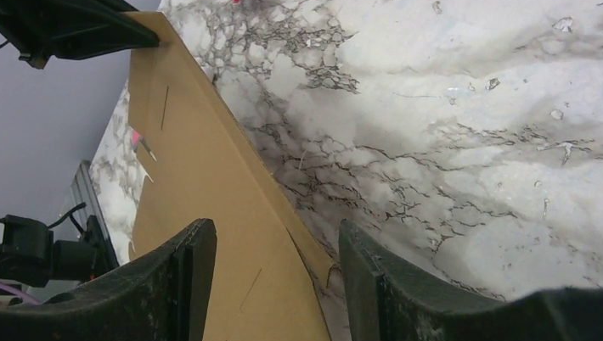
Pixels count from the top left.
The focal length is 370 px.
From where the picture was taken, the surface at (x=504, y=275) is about 20.2 centimetres away.
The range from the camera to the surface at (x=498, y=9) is 24.2 centimetres.
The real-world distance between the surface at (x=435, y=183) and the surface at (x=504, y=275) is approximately 6.7 centimetres.
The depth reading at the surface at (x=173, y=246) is 10.7 centimetres.
